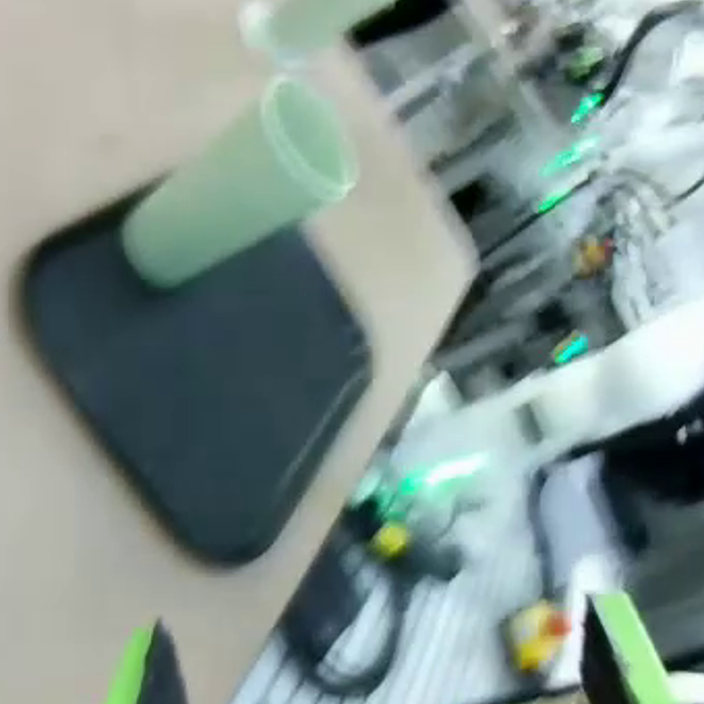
> the cup @ (x=282, y=160) how wide
Use a full sentence.
The span of the cup @ (x=282, y=160) from edge to edge is 70 mm.
> What's the camera depth reading for the cup @ (x=282, y=160)? Use a full sentence.
From the viewpoint of this photo, the cup @ (x=282, y=160) is 442 mm away.
> Okay, and how long is the cup @ (x=282, y=160)? Use a full sentence.
Physically, the cup @ (x=282, y=160) is about 182 mm in length.
